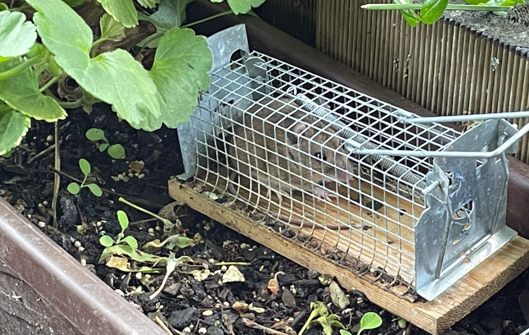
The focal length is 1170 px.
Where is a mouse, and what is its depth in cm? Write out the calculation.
Position in the image: (288, 151)
Edges: (231, 130), (353, 173)
Apparent size = sqrt((353 - 231)^2 + (173 - 130)^2) = 129 px
Real size ≈ 8.1 cm
Depth = focal length * real size / apparent size = 1170 * 8.1 / 129 = 73.5 cm
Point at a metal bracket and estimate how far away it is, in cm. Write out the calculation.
Position in the image: (468, 202)
Edges: (430, 298), (495, 119)
Apparent size = sqrt((495 - 430)^2 + (298 - 119)^2) = 190 px
Real size ≈ 10.5 cm
Depth = focal length * real size / apparent size = 1170 * 10.5 / 190 = 64.7 cm
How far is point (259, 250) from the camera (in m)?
0.714
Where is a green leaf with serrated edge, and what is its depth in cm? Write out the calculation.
Position in the image: (179, 75)
Edges: (168, 126), (189, 29)
Apparent size = sqrt((189 - 168)^2 + (126 - 29)^2) = 99 px
Real size ≈ 5.7 cm
Depth = focal length * real size / apparent size = 1170 * 5.7 / 99 = 67.4 cm
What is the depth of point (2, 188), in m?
0.726
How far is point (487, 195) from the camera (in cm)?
65.5
